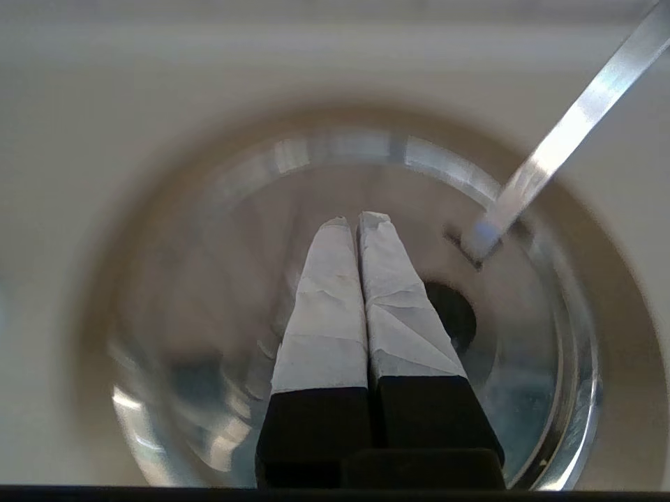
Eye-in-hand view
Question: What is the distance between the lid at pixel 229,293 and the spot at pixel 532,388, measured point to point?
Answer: 18.6 centimeters

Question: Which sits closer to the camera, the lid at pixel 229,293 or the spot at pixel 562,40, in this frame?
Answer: the lid at pixel 229,293

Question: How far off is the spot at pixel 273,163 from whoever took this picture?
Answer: 31.7 centimeters

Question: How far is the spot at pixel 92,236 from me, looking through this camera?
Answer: 27.9 centimeters

